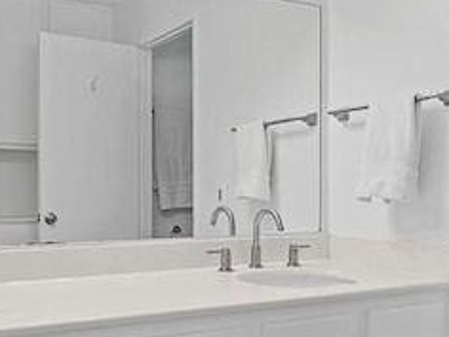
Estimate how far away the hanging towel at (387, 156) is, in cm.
202.1
